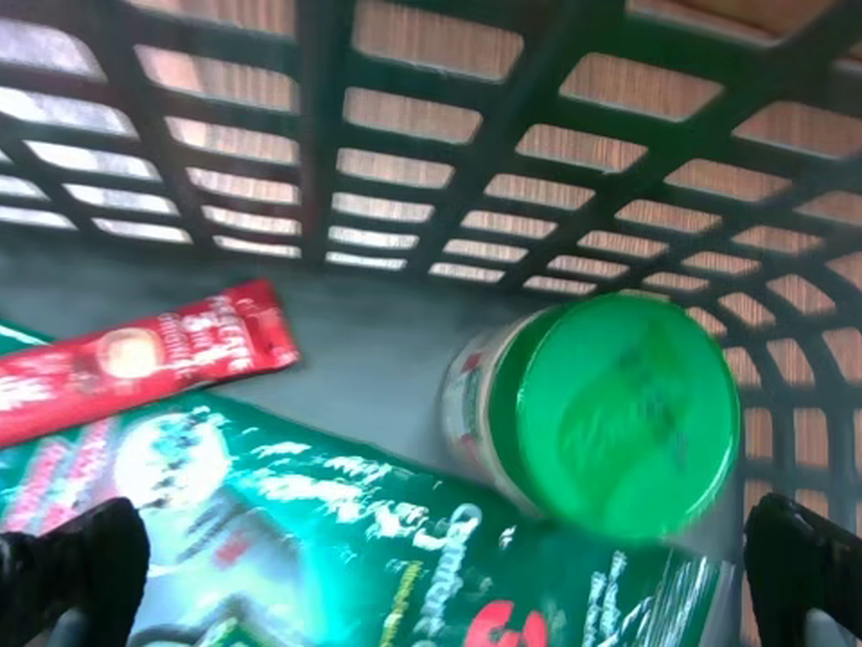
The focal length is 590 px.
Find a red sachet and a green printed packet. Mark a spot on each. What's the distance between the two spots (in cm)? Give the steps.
Red sachet: pixel (90, 376), depth ≈ 19.1 cm
Green printed packet: pixel (322, 538), depth ≈ 20.4 cm
Difference across the image ≈ 9.4 cm
Depth difference = 20.4 − 19.1 = 1.3 cm
Total distance = √(difference across the image² + depth difference²) = √(9.4² + 1.3²) = 9.5 cm
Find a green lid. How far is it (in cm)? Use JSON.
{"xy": [627, 417], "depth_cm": 15.1}
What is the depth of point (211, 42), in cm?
10.0
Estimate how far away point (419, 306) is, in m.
0.23
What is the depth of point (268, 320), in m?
0.21
